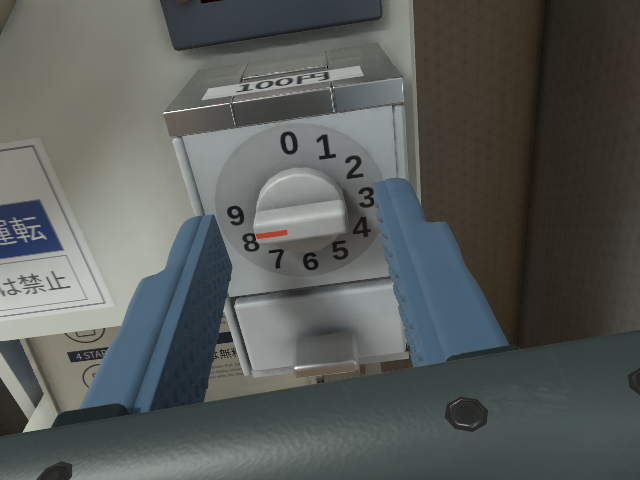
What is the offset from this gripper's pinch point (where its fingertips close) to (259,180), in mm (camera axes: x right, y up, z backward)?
(-13, 15, -8)

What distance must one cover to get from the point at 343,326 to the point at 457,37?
2.736 ft

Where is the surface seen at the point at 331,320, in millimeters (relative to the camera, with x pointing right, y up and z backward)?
(4, -30, -188)

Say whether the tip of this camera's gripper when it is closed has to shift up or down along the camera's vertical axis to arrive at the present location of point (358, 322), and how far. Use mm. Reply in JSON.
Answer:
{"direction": "down", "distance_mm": 35}

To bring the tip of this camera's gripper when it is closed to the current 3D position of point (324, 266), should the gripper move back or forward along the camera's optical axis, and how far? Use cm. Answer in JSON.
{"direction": "forward", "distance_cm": 2.6}

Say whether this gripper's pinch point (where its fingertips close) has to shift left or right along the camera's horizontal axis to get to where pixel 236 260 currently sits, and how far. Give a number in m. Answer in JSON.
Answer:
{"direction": "left", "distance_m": 0.023}

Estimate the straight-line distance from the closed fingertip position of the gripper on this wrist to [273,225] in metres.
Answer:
0.008

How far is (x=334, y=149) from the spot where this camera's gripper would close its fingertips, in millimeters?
26

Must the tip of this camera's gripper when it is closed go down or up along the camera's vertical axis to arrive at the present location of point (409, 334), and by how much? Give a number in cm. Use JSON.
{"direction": "down", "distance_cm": 2.3}

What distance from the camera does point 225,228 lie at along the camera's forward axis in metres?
0.170

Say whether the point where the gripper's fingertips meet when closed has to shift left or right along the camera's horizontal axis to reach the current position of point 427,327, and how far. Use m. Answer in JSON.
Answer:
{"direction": "right", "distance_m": 0.025}

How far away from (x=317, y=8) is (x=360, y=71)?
0.144 ft

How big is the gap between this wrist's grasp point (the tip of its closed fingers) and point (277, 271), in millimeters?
32

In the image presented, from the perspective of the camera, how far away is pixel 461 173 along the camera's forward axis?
1024 millimetres

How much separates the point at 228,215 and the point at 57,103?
0.095 meters

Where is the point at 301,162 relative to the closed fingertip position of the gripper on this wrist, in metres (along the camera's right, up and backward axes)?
(0.000, 0.020, -0.006)

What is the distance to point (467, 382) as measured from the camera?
0.202 feet

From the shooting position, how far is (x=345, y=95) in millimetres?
148

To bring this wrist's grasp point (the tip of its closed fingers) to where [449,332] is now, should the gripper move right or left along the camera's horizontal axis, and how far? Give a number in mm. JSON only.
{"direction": "right", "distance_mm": 28}

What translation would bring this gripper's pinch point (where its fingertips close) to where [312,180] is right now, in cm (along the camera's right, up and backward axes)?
(0.4, 1.4, -0.2)
